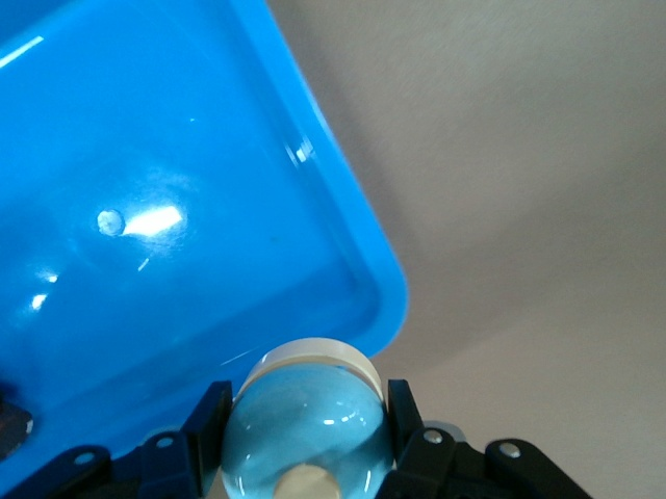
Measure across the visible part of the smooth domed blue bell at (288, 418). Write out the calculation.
Real size ≈ 5.0 cm
Edges: (229, 418), (386, 418)
Size in the image = 386 - 229 = 157 px
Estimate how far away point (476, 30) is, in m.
0.216
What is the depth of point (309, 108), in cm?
19.6
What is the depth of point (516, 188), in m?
0.231
